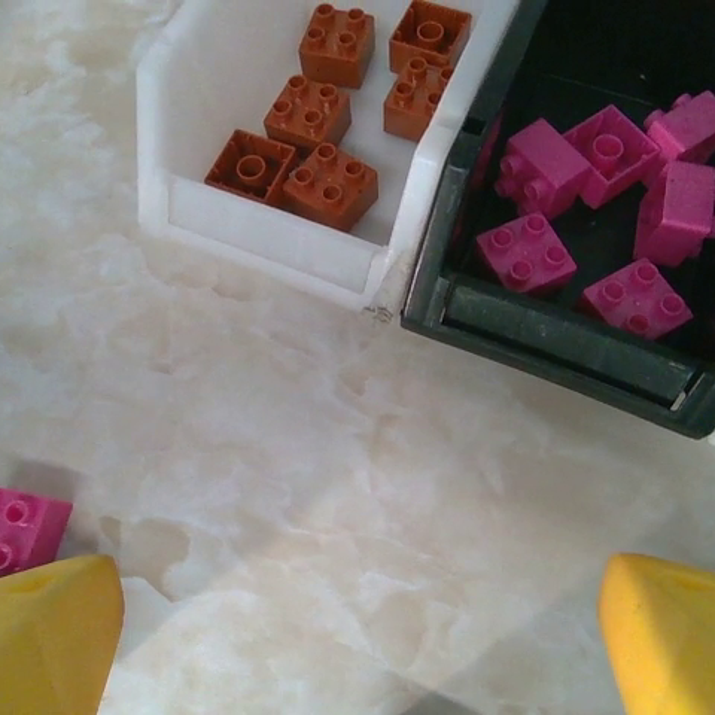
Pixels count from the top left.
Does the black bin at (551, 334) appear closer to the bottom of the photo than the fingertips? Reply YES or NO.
NO.

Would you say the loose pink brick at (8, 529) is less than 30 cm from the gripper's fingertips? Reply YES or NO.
YES

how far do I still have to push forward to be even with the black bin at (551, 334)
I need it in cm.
12.8 cm or so.

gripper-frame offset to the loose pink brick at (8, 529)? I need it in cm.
It's 13.4 cm left, 8.1 cm down and 10.4 cm forward.

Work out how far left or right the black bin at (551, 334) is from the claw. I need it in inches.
It comes to 2.8 in right.

